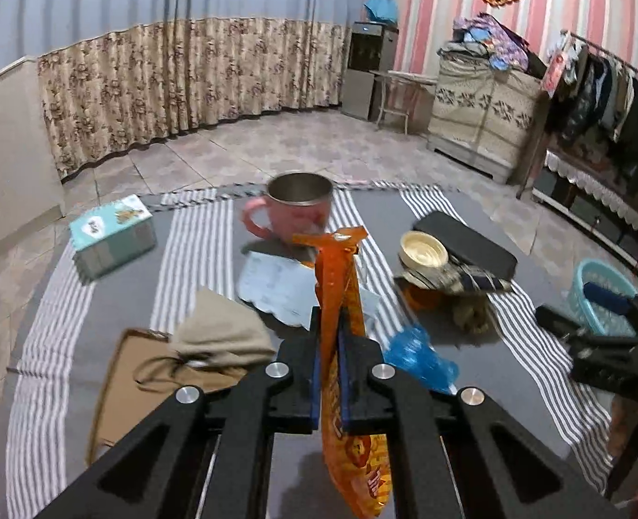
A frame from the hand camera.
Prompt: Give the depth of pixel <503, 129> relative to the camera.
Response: Pixel <503, 129> appears at a camera distance of 1.55 meters.

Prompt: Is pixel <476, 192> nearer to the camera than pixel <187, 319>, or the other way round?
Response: Between pixel <187, 319> and pixel <476, 192>, the one more in the foreground is pixel <187, 319>.

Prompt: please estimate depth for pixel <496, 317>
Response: As far as I can tell, pixel <496, 317> is 0.28 meters from the camera.

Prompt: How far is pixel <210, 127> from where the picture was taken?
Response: Looking through the camera, pixel <210, 127> is about 2.15 meters away.

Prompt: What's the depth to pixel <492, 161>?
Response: Pixel <492, 161> is at a depth of 1.74 meters.

